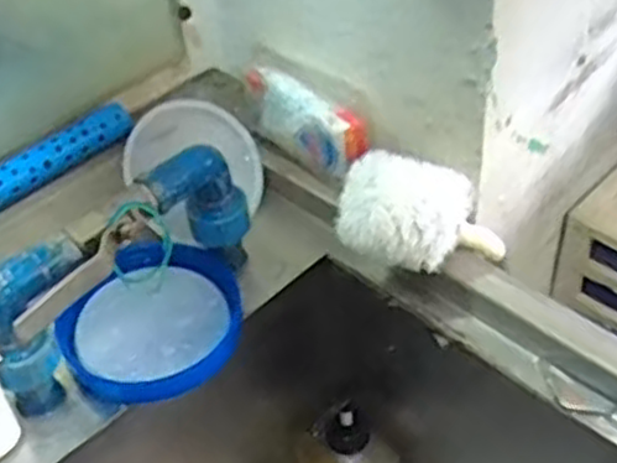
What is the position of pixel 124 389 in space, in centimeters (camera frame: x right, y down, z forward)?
(-12.0, 10.3, 55.8)

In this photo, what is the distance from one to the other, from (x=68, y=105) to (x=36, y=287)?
21.4 cm

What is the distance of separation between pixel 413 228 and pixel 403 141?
0.09m

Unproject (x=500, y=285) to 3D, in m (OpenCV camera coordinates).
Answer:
(0.128, 0.036, 0.575)

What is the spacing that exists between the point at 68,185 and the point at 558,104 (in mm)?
365

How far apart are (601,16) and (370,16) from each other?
0.582 ft

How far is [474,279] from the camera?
579 millimetres

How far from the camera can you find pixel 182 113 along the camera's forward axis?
652 millimetres

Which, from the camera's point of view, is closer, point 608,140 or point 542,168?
point 542,168

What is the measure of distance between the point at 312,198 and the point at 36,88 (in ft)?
0.74

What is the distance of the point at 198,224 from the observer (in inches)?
23.53

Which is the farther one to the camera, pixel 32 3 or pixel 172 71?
pixel 172 71

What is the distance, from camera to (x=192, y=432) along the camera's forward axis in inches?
34.55

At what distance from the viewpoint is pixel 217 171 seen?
1.898ft

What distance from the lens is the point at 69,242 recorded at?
20.11 inches

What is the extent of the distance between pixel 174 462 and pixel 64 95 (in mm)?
409

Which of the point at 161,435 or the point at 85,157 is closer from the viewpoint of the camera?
the point at 85,157

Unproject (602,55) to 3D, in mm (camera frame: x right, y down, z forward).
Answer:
(221, -132, 647)

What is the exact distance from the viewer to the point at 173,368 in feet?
1.85

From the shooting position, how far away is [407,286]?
2.002 feet

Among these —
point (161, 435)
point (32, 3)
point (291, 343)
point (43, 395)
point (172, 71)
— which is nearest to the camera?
point (43, 395)

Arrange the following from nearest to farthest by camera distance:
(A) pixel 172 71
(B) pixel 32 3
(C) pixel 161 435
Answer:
1. (B) pixel 32 3
2. (A) pixel 172 71
3. (C) pixel 161 435

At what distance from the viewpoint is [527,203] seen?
0.67m
